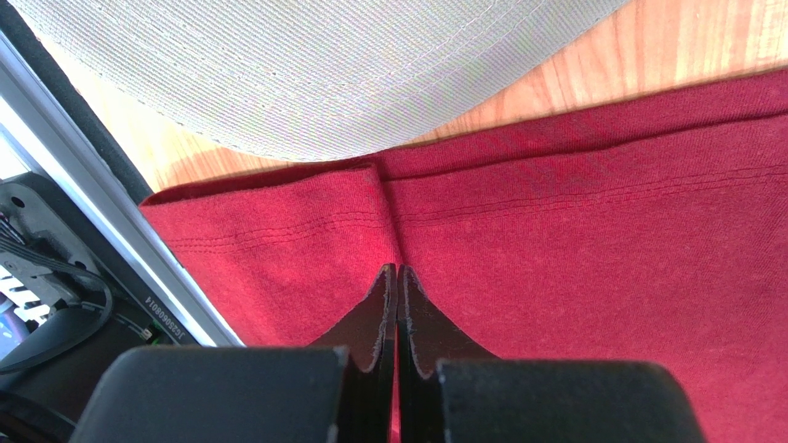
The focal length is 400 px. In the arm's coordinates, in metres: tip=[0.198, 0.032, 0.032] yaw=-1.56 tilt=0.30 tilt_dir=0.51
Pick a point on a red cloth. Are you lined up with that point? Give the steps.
Red cloth: pixel (583, 225)
Going straight down, the gripper lands at: (406, 238)
Gap right in the picture ≈ 0.069 m
Gap up in the picture ≈ 0.012 m
Picture right, in the arm's axes = (cos(yaw), sin(yaw)) = (cos(-1.56), sin(-1.56)) = (0.011, -1.000)
Picture up, in the arm's axes = (-sin(yaw), cos(yaw)) = (1.000, 0.011)
Move = gap right * picture right + gap up * picture up = 0.069 * (0.011, -1.000) + 0.012 * (1.000, 0.011) = (0.013, -0.069) m
Target = tip + move = (0.198, 0.032) + (0.013, -0.069) = (0.211, -0.037) m
Distance to move = sqrt(0.013^2 + (-0.069)^2) = 0.070 m
Lined up (within 0.02 m)? 0.070 >= 0.02, so no
